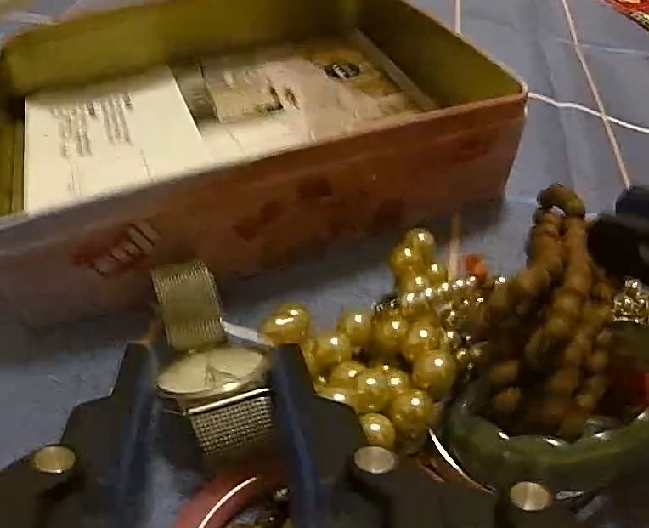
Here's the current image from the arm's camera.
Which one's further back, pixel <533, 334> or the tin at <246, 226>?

the tin at <246, 226>

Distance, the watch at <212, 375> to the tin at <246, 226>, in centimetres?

5.1 cm

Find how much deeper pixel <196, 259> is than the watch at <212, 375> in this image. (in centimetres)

3.1 cm

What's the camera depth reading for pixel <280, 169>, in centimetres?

14.9 cm

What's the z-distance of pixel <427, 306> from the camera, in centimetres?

14.7 cm

